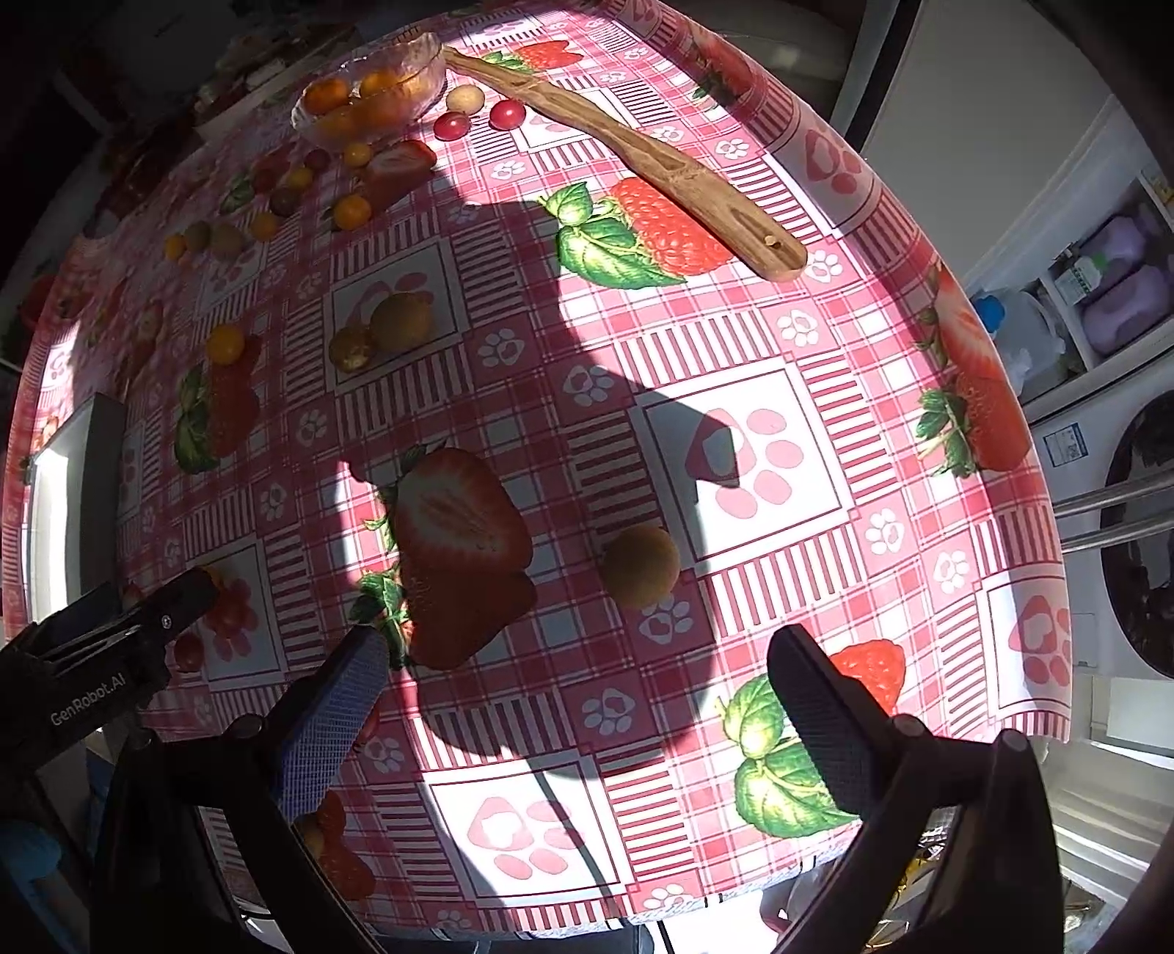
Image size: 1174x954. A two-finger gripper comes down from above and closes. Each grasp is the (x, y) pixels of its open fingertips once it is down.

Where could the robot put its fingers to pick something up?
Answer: [[212, 384], [253, 315]]

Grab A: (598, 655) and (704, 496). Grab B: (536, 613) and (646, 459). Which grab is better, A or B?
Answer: A

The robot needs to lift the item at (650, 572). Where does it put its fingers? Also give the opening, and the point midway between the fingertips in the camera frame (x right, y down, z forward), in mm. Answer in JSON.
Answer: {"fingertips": [[612, 506], [668, 630]], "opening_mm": 48, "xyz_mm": [22, 23, 154]}

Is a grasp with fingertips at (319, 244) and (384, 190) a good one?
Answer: Yes

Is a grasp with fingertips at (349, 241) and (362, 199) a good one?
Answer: Yes

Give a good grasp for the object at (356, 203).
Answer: [[332, 212], [382, 228]]

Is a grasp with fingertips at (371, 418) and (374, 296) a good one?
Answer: Yes

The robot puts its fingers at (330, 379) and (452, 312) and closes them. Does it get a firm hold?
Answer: Yes

